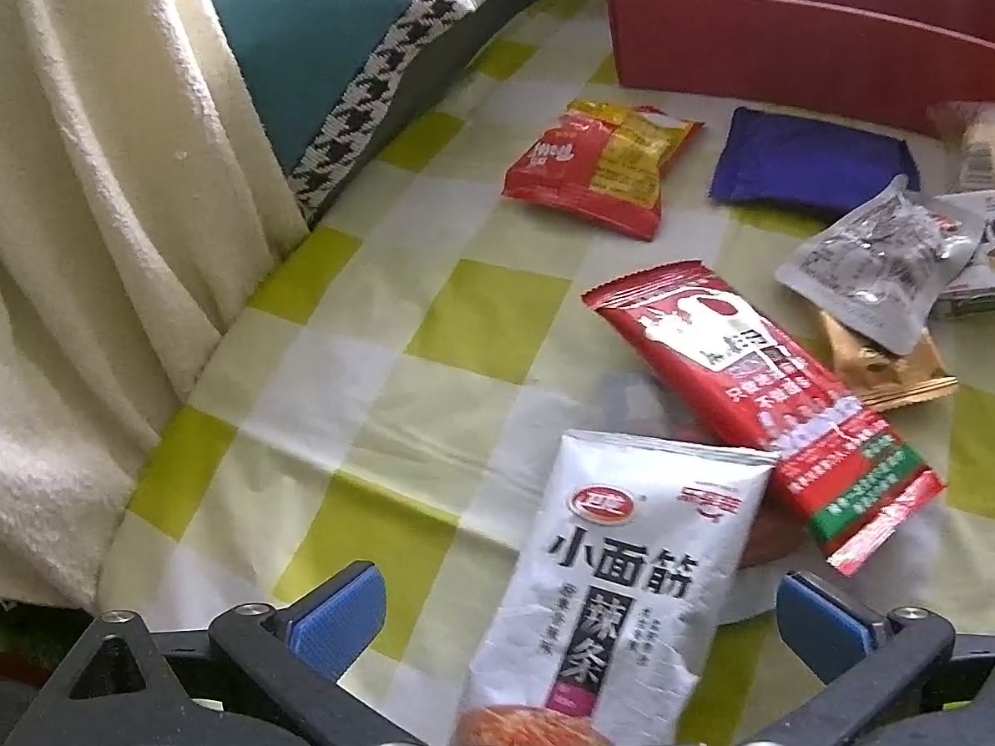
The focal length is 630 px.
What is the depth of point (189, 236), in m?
0.229
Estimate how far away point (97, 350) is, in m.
0.207
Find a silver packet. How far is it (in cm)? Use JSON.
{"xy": [870, 269], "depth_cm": 23.3}
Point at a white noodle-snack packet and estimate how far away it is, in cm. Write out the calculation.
Location: (628, 594)
Endpoints: (515, 566), (713, 635)
Size in pixels = sqrt((713 - 515)^2 + (635 - 566)^2) = 210 px
Real size: about 6.4 cm
Depth = focal length * real size / size in pixels = 630 * 6.4 / 210 = 19.2 cm
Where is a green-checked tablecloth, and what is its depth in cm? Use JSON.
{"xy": [453, 319], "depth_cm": 26.2}
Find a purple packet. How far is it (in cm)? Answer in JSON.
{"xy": [813, 157], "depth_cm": 28.2}
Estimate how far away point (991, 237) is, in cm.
22.5
